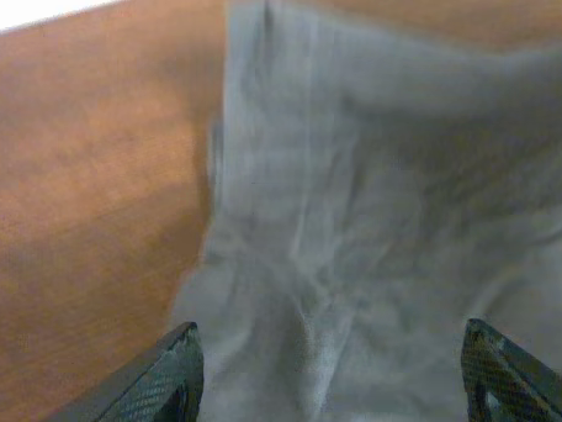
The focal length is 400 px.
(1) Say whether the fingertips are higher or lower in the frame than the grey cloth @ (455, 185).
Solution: lower
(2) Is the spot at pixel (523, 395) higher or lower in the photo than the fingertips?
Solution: lower
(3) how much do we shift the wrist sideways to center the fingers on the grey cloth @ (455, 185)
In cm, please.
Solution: 6.8 to the right
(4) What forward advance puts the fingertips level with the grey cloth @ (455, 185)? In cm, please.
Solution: 13.5
